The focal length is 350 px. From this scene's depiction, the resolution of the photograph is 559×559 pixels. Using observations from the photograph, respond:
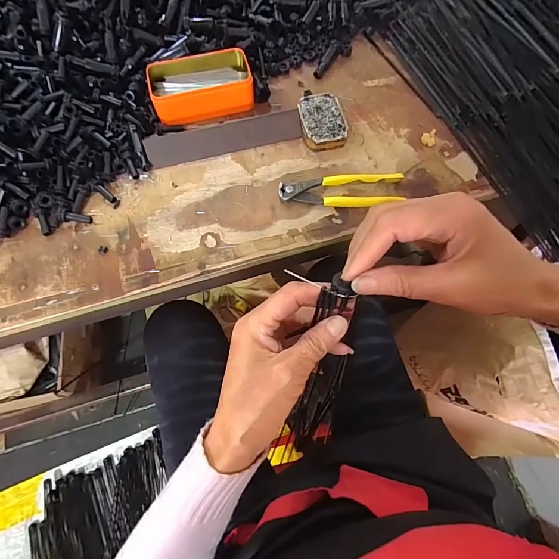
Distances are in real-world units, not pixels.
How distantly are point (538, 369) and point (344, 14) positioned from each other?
62.5 cm

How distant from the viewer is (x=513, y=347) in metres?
0.547

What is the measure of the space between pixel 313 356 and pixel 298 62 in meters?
0.503

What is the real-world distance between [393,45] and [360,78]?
0.289 feet

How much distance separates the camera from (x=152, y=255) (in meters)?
0.435

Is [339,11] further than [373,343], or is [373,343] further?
[339,11]

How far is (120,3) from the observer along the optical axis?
0.517 meters

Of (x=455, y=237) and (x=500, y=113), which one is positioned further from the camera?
(x=500, y=113)

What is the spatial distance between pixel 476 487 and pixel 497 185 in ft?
1.277

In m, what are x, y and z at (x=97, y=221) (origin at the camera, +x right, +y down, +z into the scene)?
(-0.235, -0.075, 0.453)

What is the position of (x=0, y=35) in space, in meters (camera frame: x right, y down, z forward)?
(-0.383, -0.335, 0.483)

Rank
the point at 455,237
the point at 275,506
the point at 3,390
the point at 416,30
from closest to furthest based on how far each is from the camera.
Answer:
the point at 455,237, the point at 275,506, the point at 416,30, the point at 3,390

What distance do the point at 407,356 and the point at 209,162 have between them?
0.596 metres

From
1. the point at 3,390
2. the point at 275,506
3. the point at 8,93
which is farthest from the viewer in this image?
the point at 3,390

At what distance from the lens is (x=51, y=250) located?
1.436ft

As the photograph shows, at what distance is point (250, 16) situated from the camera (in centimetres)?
56.5

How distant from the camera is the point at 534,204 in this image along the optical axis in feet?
1.479

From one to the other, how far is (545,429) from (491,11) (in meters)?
0.649

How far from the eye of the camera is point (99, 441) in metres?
1.005

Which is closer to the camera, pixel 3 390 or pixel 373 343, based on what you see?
pixel 373 343

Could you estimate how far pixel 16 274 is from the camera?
0.426 metres

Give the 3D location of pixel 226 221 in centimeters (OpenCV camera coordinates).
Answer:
(-6.9, -7.5, 45.8)

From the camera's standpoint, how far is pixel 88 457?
0.989 metres
